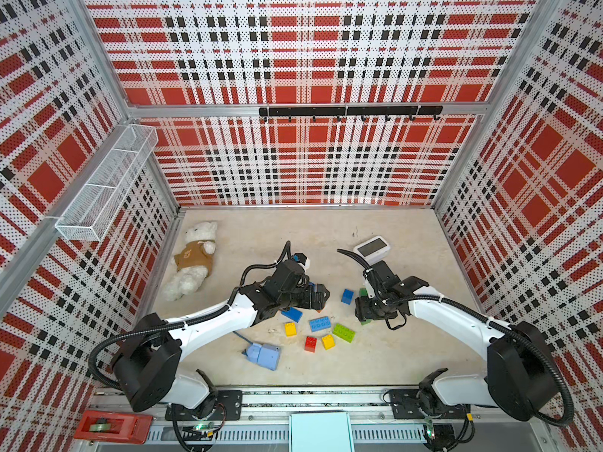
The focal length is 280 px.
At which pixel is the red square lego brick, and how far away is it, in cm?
(311, 343), 82.1 cm
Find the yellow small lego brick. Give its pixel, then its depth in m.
(328, 341), 0.848 m
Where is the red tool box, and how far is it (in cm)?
(92, 425), 66.4 cm
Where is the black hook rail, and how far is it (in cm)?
(411, 112), 90.3 cm
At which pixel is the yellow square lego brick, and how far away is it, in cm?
(290, 328), 86.7 cm
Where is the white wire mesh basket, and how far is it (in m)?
(87, 217), 0.694 m
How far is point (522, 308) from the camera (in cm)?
81.3
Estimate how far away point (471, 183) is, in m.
1.043
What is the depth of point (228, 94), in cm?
89.1
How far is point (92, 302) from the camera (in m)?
0.773
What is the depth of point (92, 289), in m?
0.772
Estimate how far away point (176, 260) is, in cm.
100.8
